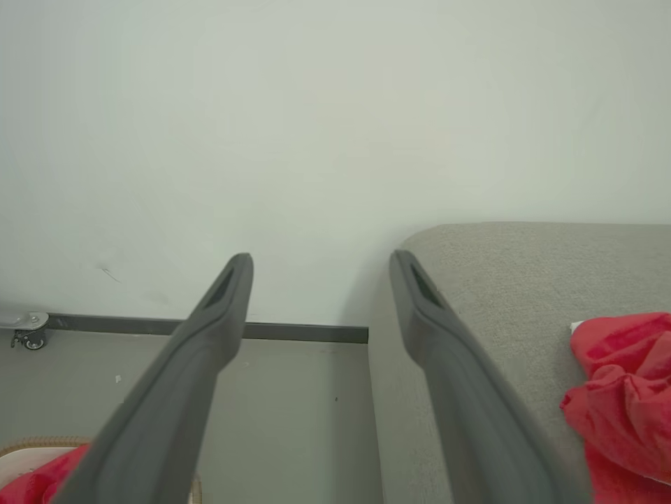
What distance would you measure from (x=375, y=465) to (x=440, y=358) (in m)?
0.575

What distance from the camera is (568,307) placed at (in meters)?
0.328

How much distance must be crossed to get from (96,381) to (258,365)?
12.31 inches

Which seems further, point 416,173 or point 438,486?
point 416,173

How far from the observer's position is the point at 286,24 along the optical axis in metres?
0.395

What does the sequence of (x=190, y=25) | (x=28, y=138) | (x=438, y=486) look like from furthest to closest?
1. (x=28, y=138)
2. (x=190, y=25)
3. (x=438, y=486)

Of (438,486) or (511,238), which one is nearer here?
(438,486)

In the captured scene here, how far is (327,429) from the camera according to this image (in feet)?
1.949

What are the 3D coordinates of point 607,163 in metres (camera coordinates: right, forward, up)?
(0.365, 0.490, 0.119)

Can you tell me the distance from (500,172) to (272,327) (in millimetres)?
487

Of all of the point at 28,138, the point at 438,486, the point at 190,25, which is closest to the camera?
the point at 438,486

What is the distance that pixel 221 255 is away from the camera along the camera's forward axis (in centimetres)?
60.0

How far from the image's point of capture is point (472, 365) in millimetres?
73

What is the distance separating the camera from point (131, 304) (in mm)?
674

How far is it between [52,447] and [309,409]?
384mm

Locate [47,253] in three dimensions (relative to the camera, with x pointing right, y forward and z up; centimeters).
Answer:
(-53.8, 59.6, -0.2)

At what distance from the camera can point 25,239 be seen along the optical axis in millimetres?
578

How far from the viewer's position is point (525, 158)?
0.488 m

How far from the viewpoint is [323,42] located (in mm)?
407

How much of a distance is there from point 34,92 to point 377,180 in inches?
19.66

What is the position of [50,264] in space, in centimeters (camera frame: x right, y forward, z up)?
(-54.5, 61.2, -2.5)

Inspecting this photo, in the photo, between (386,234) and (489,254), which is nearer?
(489,254)

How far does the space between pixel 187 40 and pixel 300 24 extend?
0.140 m
